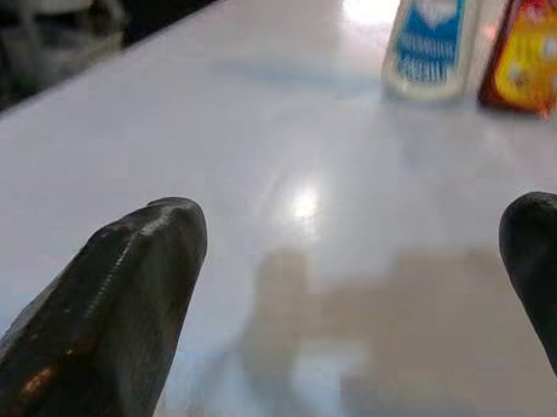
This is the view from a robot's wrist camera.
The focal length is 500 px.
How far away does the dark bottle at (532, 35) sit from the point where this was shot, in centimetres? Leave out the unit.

29.6

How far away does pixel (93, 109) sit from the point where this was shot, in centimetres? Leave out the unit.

32.6

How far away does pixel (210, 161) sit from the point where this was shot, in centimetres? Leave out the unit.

27.8

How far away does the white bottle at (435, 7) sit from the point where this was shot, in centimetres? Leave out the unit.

29.3

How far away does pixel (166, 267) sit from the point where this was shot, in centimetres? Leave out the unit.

8.4

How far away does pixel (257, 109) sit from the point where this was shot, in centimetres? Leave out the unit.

33.4

